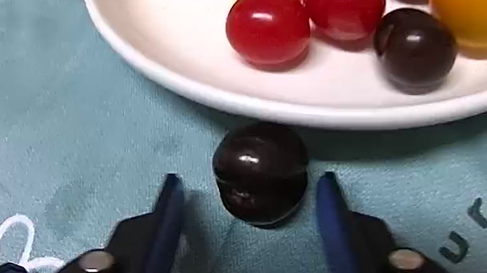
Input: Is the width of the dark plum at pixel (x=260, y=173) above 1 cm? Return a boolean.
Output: True
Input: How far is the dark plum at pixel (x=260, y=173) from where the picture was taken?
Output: Approx. 10.8 cm
